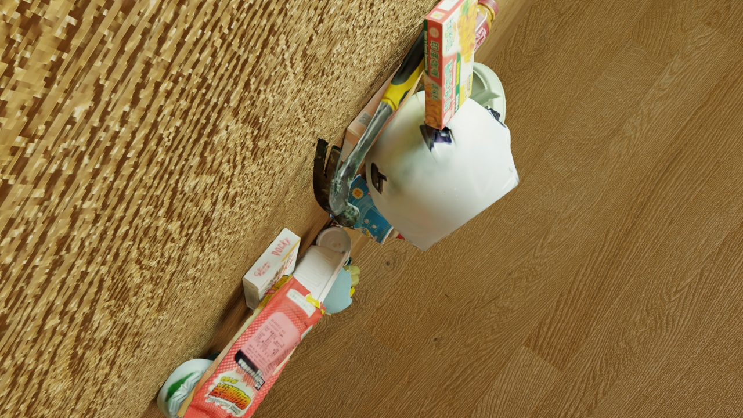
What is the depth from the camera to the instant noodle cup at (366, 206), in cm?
97.7
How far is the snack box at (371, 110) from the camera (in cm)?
69.9
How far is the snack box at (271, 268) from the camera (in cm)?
72.4
